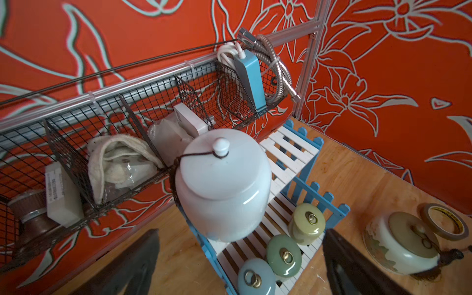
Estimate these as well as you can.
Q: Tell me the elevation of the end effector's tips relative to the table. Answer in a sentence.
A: The tool tip's height over the table is 43.6 cm.
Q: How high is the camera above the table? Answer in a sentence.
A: The camera is 53.9 cm above the table.
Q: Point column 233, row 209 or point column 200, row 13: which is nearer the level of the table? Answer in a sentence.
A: Of point column 233, row 209 and point column 200, row 13, point column 233, row 209 is lower.
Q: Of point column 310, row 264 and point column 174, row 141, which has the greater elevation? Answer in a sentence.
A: The one that's higher is point column 174, row 141.
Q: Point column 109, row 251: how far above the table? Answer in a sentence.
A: Point column 109, row 251 is 0.0 cm above the table.
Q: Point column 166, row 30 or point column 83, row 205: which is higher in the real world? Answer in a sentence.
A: The one that's higher is point column 166, row 30.
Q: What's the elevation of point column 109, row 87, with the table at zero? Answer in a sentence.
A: Point column 109, row 87 is 39.2 cm above the table.
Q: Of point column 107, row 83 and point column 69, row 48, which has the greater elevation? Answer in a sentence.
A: Of point column 107, row 83 and point column 69, row 48, point column 69, row 48 is higher.
